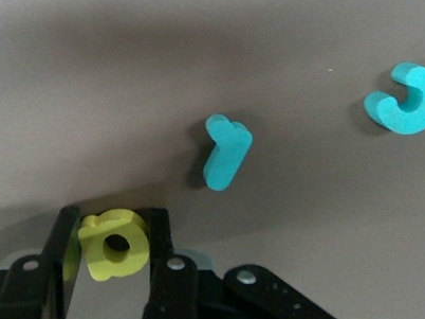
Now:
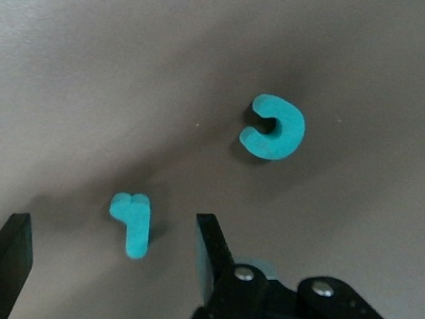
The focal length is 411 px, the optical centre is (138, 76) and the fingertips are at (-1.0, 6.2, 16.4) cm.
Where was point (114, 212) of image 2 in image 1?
[211, 127]
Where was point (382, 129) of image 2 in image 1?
out of view
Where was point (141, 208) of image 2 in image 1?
[242, 135]
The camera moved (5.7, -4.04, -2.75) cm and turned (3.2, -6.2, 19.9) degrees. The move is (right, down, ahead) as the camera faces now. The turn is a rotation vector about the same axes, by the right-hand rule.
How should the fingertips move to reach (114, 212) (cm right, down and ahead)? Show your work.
In image 1: (211, 127)
Lens distortion: small
Corrected for the turn = (211, 127) rotated by (-3.2, 6.2, -19.9) degrees = (275, 115)
Parallax in x = 275 - 114 = 161 px
Pixels from centre = 275 - 138 = 137 px
Depth = (focal length * move right - pixels from centre * move ahead) / parallax = (411 * 5.7 - 137 * (-2.75)) / 161 = (2342.7 - (-376.75)) / 161 = 2719.45 / 161 = 16.9 cm
Right of the camera = (x - centre x) * depth / focal length = (114 - 138) * 16.9 / 411 = -1.0 cm
Down from the camera = (y - centre y) * depth / focal length = (212 - 76) * 16.9 / 411 = 5.6 cm
Offset = (right, down, depth) - fingertips = (-1.0, 5.6, 16.9) - (-1.0, 6.2, 16.4) = (0.0, -0.6, 0.5) cm
Is that point where the fingertips would close? maybe
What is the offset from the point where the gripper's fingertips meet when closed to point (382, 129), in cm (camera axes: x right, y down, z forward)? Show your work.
In image 1: out of view, so can't triangulate
Depth ~ 16.8 cm
Right of the camera = (x - centre x) * depth / focal length = (382 - 138) * 16.8 / 411 = 10.0 cm
Down from the camera = (y - centre y) * depth / focal length = (129 - 76) * 16.8 / 411 = 2.2 cm
Offset = (right, down, depth) - fingertips = (10.0, 2.2, 16.8) - (-1.0, 6.2, 16.4) = (11.0, -4.0, 0.4) cm
Is that point where the fingertips would close? no
